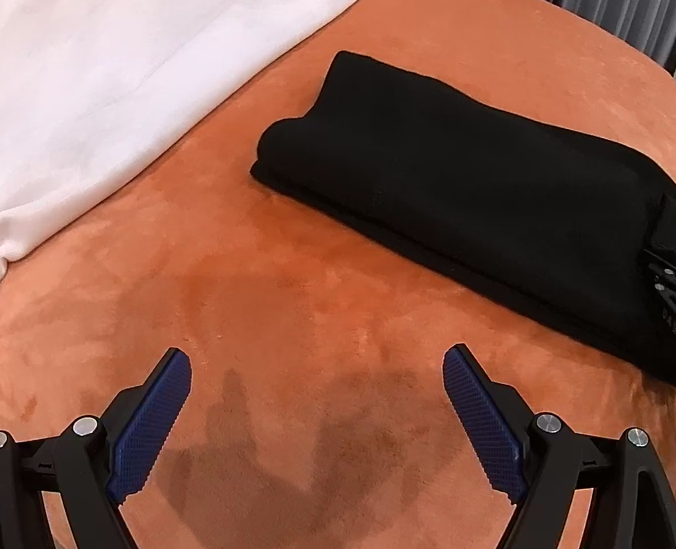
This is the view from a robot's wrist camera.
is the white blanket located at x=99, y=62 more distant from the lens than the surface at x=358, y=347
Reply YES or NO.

YES

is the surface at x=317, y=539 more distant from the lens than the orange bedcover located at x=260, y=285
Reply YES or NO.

NO

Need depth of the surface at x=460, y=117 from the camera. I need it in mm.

230 millimeters

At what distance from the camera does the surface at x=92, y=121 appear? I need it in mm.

217 millimeters

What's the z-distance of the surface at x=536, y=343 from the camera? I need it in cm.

16.3 centimeters

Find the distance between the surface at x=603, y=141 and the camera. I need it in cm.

25.5 centimeters

